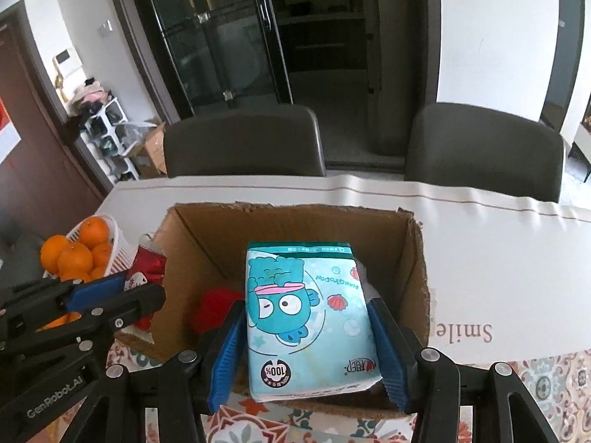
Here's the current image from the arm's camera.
[request] Would sliding the red plush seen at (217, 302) leftward in the image start closing the horizontal gap to the teal tissue pack?
[reply] No
[request] If paper is unrolled rightward across the image from beyond both, which of the red plush or the teal tissue pack vanishes under it second?
[reply] The teal tissue pack
